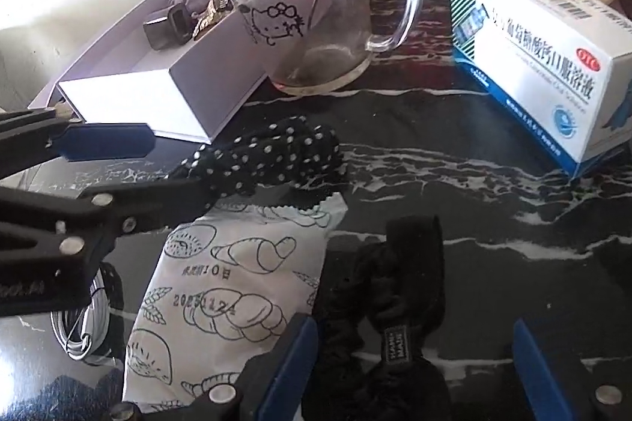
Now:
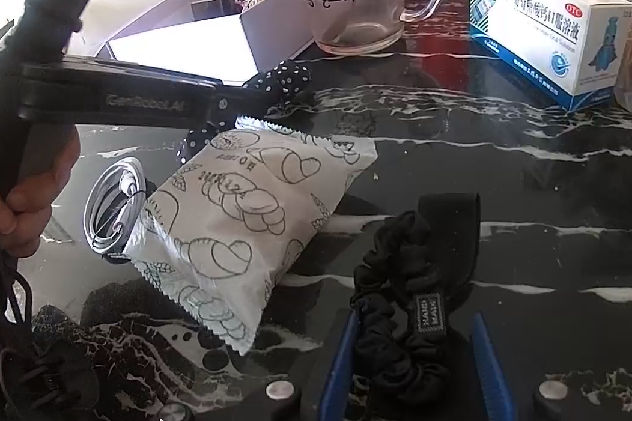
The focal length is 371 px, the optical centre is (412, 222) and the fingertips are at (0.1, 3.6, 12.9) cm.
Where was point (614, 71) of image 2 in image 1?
out of view
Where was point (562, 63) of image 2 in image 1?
[568, 122]
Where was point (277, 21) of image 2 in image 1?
[218, 63]
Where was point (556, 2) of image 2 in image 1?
[564, 44]
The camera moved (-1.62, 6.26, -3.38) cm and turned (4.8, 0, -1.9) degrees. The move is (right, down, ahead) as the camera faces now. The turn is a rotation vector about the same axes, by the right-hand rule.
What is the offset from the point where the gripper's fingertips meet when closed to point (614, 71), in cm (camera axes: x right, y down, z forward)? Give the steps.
Same point in image 1: out of view, so can't triangulate
Estimated depth ≈ 19.0 cm
Right of the camera ≈ 12.5 cm
Down from the camera ≈ -9.3 cm
From the fingertips = (right, down, depth) - fingertips = (12.5, -9.3, 19.0) - (0.1, 3.6, 12.9) = (12.4, -12.9, 6.1) cm
If I closed now, would that point be between the fingertips? no
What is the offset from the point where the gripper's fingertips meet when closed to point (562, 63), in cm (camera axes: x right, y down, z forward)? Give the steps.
Same point in image 1: (568, 122)
Lens distortion: too large to triangulate
Estimated depth ≈ 18.8 cm
Right of the camera ≈ 8.7 cm
Down from the camera ≈ -9.2 cm
From the fingertips = (right, down, depth) - fingertips = (8.7, -9.2, 18.8) - (0.1, 3.6, 12.9) = (8.6, -12.8, 5.9) cm
If I closed now, would that point be between the fingertips? no
